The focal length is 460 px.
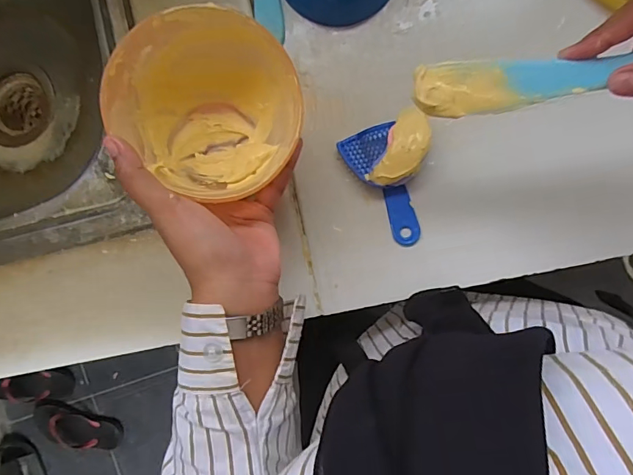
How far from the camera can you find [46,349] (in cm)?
41.9

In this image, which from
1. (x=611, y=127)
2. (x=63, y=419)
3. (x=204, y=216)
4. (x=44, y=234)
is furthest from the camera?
(x=63, y=419)

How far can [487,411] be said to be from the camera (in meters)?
0.170

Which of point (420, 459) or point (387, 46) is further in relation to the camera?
point (387, 46)

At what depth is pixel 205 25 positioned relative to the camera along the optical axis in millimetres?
288

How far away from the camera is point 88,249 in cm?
40.6

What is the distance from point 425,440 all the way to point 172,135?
270mm

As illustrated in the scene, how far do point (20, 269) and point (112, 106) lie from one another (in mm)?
223

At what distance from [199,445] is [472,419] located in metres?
0.178

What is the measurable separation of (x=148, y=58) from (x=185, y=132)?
0.201 feet

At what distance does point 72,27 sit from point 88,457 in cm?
115.7

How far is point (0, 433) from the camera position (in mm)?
1236

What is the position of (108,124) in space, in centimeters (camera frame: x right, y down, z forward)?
(-12.7, -6.9, 27.8)

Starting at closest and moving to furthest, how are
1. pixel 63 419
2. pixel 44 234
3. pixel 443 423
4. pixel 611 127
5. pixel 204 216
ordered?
pixel 443 423 → pixel 204 216 → pixel 611 127 → pixel 44 234 → pixel 63 419

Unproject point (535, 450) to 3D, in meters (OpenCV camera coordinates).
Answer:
(0.070, 0.068, 0.151)

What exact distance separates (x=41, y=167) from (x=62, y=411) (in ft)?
3.126

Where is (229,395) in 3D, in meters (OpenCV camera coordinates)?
(-0.053, 0.095, 0.275)

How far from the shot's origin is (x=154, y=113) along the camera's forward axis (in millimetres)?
324

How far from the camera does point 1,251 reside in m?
0.415

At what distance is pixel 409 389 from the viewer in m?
0.195

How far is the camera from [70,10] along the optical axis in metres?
0.540

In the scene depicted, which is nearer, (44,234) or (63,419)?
(44,234)

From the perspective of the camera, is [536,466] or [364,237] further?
[364,237]
